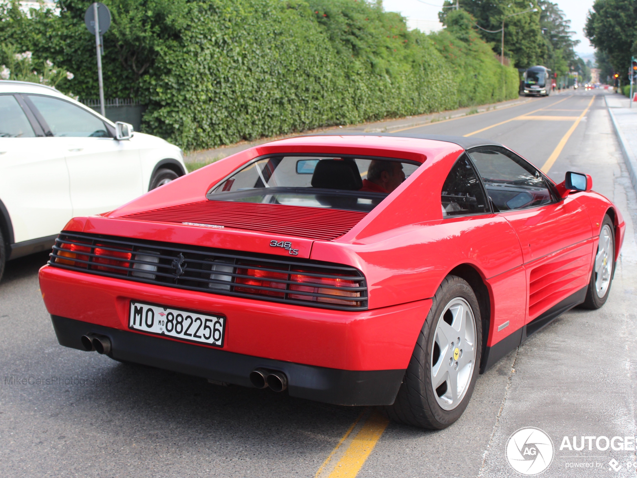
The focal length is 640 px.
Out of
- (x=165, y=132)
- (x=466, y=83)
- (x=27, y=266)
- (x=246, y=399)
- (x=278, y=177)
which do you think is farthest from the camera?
(x=466, y=83)

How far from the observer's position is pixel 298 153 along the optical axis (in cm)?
374

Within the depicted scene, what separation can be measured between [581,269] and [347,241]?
2449mm

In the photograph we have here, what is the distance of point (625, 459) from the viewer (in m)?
2.73

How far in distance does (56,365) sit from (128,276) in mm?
1206

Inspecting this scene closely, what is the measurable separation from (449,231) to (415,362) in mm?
651

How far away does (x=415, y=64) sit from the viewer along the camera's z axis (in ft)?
111

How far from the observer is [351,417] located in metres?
3.14

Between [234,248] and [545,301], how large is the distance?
2.16 m

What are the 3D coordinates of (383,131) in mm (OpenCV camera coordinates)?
(2379, -3954, 23547)

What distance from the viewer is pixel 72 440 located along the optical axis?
2.87 metres

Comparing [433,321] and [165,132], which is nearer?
[433,321]

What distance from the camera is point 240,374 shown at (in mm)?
2659

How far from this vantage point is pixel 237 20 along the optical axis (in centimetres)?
1639

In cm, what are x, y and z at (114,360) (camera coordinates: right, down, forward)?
(-120, 71, 378)

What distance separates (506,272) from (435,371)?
29.8 inches

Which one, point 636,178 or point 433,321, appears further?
point 636,178

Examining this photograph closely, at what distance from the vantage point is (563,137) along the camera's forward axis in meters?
21.2

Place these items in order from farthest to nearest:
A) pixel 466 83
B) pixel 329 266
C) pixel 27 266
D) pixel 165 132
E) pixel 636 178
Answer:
1. pixel 466 83
2. pixel 165 132
3. pixel 636 178
4. pixel 27 266
5. pixel 329 266

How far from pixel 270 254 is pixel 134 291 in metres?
0.68

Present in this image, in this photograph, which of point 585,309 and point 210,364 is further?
point 585,309

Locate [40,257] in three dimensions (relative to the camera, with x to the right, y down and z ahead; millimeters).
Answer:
(-2860, 191, 6634)

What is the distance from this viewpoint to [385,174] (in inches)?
137
